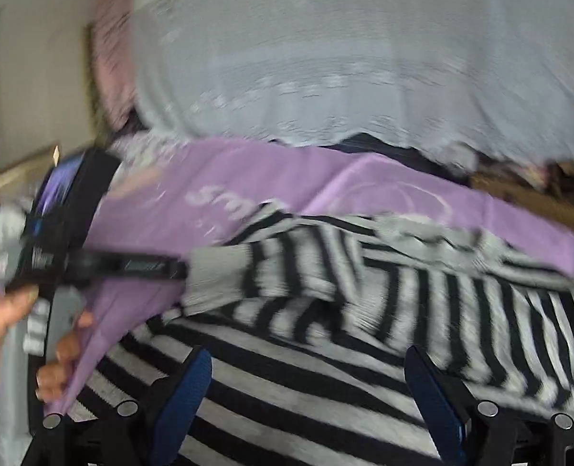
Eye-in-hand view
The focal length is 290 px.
Taking depth into account, the surface at [132, 160] and the surface at [265, 306] are 74 centimetres apart.
The z-distance from the camera to the surface at [93, 350] is 20 centimetres.
Measured from the camera, the surface at [132, 160] is 76 centimetres away.
The surface at [388, 210] lies at roughly 37 centimetres from the camera.
In this image, the depth of the surface at [246, 200] is roughly 42 centimetres.
The nearer to the camera, of the surface at [265, 306] and the surface at [73, 301], is the surface at [73, 301].
The z-distance from the camera to the surface at [322, 404] is 14 centimetres.
